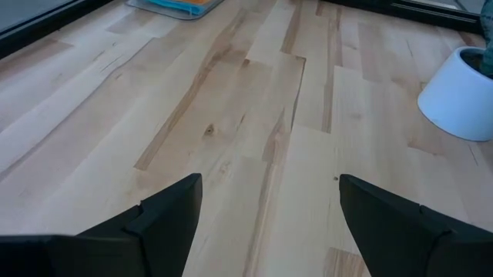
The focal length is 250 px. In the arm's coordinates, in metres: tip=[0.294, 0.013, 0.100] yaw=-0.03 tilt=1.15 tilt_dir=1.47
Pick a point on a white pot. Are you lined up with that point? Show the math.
White pot: at (461, 100)
Spot straight below the gripper: (243, 266)
Gap right in the image ≈ 0.247 m
Gap up in the image ≈ 0.172 m
Image right, in the arm's axes = (cos(yaw), sin(yaw)) = (cos(-0.03), sin(-0.03)) = (1.000, -0.030)
Image up, in the arm's axes = (-sin(yaw), cos(yaw)) = (0.030, 1.000)
Move = gap right × image right + gap up × image up = 0.247 × (1.000, -0.030) + 0.172 × (0.030, 1.000) = (0.252, 0.165) m
Goal = tip + move = (0.294, 0.013) + (0.252, 0.165) = (0.546, 0.178) m
Length of the move = √(0.252² + 0.165²) = 0.301 m
Lined up (within 0.02 m)? 0.301 ≥ 0.02, so no
